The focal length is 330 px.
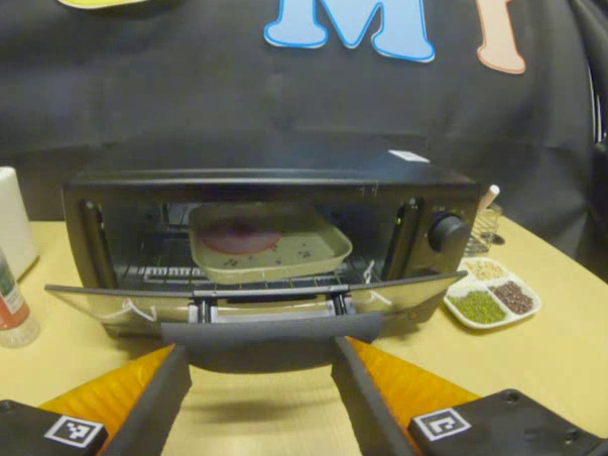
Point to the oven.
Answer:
(264, 239)

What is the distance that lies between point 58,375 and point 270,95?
540 millimetres

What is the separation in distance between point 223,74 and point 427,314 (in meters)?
0.49

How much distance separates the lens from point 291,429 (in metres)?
0.22

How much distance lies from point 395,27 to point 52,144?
27.29 inches

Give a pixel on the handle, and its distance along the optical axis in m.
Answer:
[270,330], 0.150 m

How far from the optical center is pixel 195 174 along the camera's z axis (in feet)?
0.68

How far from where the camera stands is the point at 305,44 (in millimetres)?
473

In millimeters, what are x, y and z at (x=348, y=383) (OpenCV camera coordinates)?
(21, 75, 122)

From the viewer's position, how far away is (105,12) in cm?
35.0

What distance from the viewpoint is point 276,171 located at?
229 millimetres

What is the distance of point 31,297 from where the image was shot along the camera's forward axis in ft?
1.00

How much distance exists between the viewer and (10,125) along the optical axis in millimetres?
376

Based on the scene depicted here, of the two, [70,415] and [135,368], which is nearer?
[70,415]

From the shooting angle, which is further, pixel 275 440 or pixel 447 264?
pixel 447 264

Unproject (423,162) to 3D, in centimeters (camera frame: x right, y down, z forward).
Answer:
(12.3, -7.1, 30.4)

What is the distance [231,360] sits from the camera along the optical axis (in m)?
0.15

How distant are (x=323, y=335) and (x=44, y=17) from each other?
68.3 cm

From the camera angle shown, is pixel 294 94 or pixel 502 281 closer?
pixel 502 281
